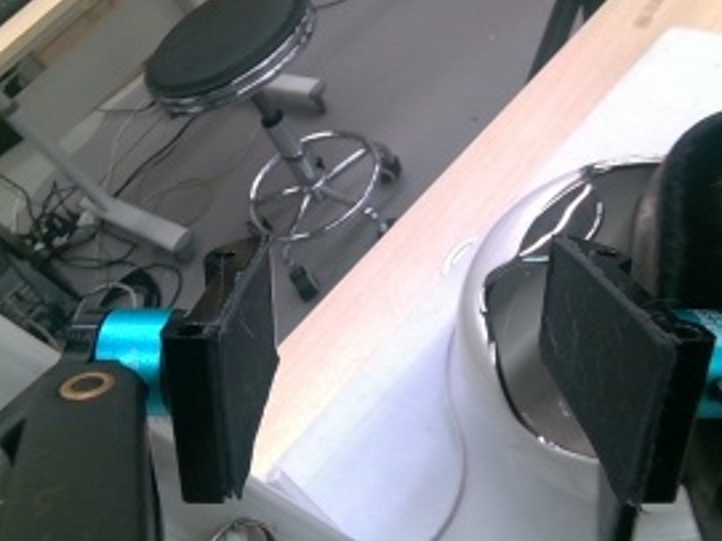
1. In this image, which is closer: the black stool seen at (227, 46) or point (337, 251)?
the black stool seen at (227, 46)
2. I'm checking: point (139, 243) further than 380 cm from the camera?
Nope
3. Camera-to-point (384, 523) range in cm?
Its depth is about 28.5 cm.
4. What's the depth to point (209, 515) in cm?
The camera is 9.4 cm from point (209, 515).
